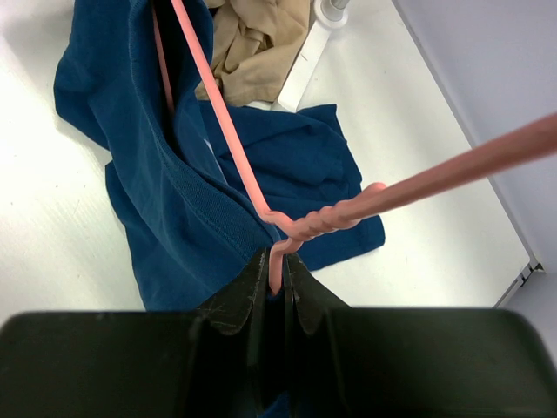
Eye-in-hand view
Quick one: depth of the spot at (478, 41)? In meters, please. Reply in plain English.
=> The estimated depth of the spot at (478, 41) from the camera is 0.532 m.
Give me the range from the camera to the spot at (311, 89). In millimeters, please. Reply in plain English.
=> Seen from the camera, the spot at (311, 89) lies at a depth of 492 mm.
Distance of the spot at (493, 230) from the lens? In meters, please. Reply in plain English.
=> Looking through the camera, the spot at (493, 230) is about 0.608 m away.
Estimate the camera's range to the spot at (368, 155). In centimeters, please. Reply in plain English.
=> The spot at (368, 155) appears at a camera distance of 51.8 cm.
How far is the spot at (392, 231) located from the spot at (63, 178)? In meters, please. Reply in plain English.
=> The spot at (392, 231) and the spot at (63, 178) are 0.439 m apart.
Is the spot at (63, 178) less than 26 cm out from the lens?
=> no
